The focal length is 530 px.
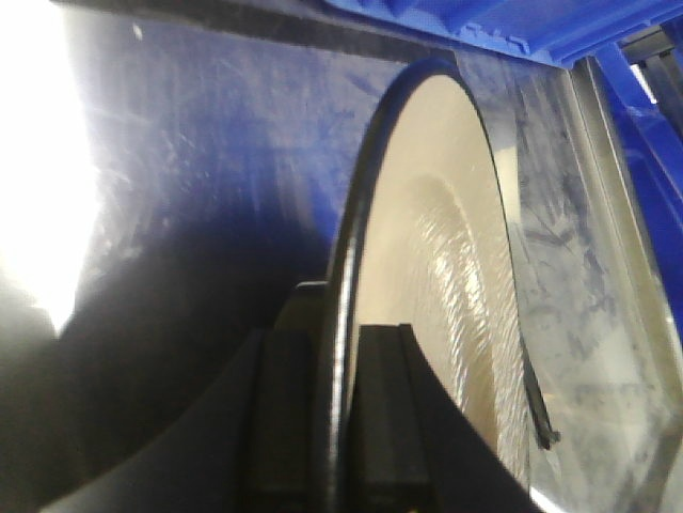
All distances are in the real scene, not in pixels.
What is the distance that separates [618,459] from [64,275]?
41.4 cm

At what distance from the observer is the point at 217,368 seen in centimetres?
17.3

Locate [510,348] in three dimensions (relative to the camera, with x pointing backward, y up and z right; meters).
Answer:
(-0.243, -0.053, 0.084)

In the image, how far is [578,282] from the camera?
422 mm

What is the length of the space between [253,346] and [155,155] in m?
0.100

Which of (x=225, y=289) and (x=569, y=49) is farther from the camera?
(x=569, y=49)

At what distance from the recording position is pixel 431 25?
0.320 meters

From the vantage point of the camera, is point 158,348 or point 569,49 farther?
point 569,49

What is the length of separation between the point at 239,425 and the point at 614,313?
481 millimetres

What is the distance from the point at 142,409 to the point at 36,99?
0.094 meters

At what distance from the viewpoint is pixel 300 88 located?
235 millimetres

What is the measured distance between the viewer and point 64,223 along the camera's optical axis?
0.149 meters

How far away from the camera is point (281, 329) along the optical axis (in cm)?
10.4

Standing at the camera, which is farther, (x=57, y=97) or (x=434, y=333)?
(x=434, y=333)

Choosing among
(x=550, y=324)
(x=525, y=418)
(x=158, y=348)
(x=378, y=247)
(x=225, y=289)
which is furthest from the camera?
(x=550, y=324)

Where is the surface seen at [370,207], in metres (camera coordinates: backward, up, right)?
(-0.098, 0.005, 0.008)

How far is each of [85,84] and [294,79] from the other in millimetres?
95

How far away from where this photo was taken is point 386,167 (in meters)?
0.110

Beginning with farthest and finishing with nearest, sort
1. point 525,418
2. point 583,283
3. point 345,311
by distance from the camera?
point 583,283 > point 525,418 > point 345,311

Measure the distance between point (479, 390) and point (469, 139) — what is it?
107mm

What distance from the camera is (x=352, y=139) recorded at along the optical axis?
254 mm

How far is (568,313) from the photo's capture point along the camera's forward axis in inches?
15.35

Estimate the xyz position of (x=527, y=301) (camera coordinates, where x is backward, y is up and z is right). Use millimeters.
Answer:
(-344, -44, 130)
